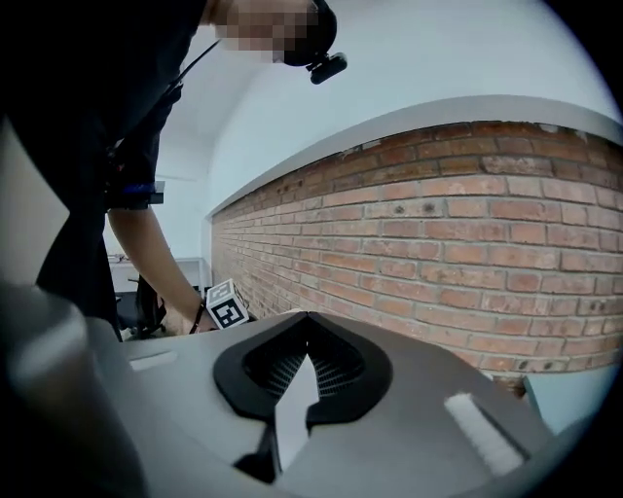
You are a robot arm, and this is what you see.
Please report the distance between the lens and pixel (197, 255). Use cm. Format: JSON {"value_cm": 204}
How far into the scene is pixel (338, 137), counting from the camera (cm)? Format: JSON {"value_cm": 37}
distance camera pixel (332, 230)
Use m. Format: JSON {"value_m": 0.54}
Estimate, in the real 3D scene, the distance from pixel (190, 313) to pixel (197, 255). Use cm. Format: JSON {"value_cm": 243}
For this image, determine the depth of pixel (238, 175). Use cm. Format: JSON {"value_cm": 88}
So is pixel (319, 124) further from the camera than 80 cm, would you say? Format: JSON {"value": false}
